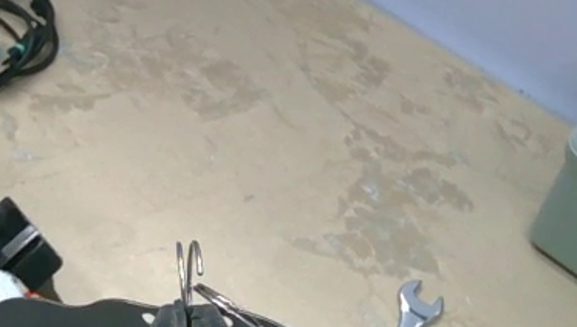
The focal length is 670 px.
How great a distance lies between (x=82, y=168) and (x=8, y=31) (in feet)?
0.66

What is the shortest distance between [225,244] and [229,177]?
72mm

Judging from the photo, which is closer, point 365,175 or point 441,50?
point 365,175

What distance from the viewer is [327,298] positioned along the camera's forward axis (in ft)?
1.64

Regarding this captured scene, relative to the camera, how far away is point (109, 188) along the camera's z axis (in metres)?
0.53

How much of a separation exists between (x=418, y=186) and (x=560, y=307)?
146mm

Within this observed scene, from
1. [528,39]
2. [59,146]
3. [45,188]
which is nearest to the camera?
[45,188]

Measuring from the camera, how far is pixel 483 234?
57.9 cm

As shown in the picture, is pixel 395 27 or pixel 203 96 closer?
pixel 203 96

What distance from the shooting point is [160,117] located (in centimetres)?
60.5

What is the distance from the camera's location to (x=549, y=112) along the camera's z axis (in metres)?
0.72

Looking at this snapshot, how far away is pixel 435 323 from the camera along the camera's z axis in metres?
0.51

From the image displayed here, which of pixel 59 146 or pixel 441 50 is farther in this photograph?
pixel 441 50

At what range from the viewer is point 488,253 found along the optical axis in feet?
1.85

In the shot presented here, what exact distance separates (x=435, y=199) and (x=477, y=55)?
239mm

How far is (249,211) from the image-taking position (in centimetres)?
54.6

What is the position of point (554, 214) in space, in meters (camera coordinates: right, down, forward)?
(0.203, 0.040, 0.548)

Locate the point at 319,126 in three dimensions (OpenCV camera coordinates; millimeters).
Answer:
(26, -34, 638)

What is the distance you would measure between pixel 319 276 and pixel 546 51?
0.38m

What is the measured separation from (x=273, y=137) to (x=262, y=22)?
186 millimetres

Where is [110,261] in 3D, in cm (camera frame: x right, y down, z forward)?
(-13.2, 7.2, 48.3)

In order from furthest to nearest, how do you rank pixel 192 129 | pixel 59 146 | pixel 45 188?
pixel 192 129
pixel 59 146
pixel 45 188

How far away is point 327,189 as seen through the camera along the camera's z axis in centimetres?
58.1
